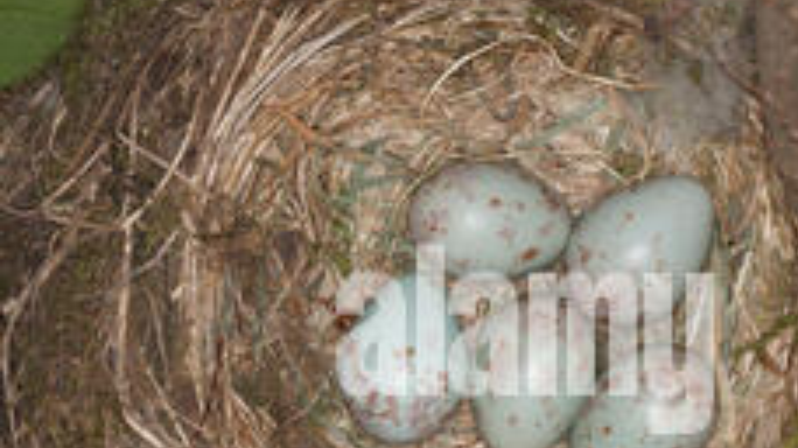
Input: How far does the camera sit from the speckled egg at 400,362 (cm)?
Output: 48.3 cm.
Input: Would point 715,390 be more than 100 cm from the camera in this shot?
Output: No.
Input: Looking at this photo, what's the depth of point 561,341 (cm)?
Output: 49.4 cm.
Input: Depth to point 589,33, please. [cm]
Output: 49.3 cm.
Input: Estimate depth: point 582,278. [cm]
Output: 50.0 cm.
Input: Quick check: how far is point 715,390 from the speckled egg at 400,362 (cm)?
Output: 6.1 cm.
